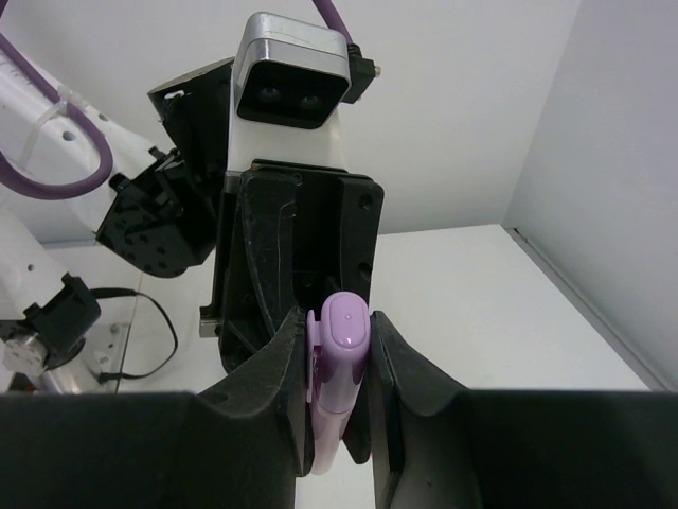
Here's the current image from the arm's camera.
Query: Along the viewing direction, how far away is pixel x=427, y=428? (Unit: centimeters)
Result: 5.3 centimeters
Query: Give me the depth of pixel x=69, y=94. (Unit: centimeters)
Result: 26.8 centimeters
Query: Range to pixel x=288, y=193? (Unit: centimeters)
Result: 16.5 centimeters
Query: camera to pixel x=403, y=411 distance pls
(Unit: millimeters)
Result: 70 millimeters
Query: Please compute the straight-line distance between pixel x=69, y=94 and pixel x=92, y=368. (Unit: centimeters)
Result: 35.7 centimeters
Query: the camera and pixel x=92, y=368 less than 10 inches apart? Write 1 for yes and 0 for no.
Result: 0
